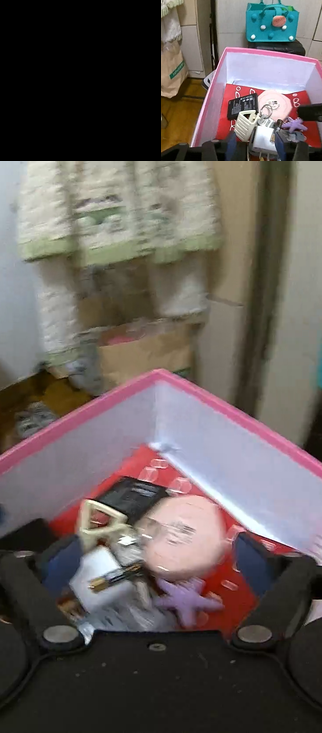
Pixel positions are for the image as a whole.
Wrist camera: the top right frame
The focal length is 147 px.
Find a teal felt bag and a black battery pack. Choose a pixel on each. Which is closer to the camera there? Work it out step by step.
Teal felt bag: pixel (269, 25), depth ~ 73.3 cm
Black battery pack: pixel (243, 105), depth ~ 28.6 cm
Depths: 28.6 < 73.3
Closer: black battery pack
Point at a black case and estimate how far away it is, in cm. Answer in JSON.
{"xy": [277, 46], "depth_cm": 81.1}
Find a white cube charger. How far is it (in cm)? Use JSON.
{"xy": [261, 139], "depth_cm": 23.4}
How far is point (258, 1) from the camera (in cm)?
76.1
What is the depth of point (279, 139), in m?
0.123
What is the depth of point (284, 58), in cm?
29.9
